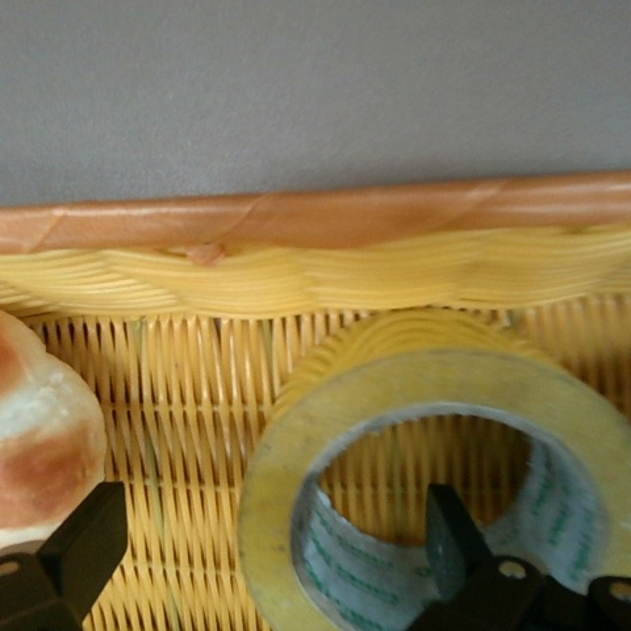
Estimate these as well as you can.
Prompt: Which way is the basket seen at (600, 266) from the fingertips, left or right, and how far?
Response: right 9 cm

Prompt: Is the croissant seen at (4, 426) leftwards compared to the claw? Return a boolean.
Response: true

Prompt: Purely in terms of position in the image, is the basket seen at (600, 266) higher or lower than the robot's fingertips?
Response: higher

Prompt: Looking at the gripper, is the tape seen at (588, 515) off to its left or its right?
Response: right

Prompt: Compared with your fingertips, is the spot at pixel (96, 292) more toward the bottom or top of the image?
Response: top

